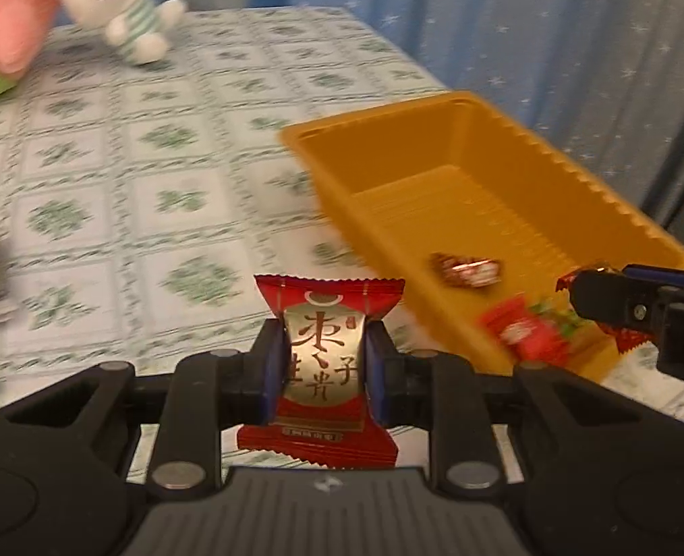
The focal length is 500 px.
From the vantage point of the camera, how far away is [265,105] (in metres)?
0.483

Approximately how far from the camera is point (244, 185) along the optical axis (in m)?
0.397

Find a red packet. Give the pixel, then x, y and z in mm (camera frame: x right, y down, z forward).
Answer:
(523, 332), at (113, 36, 301)

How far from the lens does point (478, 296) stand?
1.154 ft

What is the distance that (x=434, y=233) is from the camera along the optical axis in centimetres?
39.2

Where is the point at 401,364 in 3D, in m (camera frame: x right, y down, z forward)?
(0.013, 0.019, 0.110)

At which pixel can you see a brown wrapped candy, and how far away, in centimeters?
[466, 270], 34.5 centimeters

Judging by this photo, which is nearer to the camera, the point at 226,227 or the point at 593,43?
the point at 226,227

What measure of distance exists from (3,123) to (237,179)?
10.38 inches

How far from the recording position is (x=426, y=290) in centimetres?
26.6

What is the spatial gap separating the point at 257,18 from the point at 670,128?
0.995 metres

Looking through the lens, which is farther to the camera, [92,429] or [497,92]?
[497,92]

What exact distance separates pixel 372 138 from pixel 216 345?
20.7cm

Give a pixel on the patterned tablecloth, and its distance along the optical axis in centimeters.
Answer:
(152,160), 39.6 centimeters

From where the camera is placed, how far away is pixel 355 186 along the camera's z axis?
40.6cm

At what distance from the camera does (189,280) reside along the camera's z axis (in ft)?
1.066

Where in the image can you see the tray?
(483, 133)

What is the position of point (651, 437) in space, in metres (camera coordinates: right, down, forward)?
(0.048, 0.027, 0.066)

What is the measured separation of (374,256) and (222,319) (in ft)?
0.345

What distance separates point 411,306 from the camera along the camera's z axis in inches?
12.75

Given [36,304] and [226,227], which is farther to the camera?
[226,227]
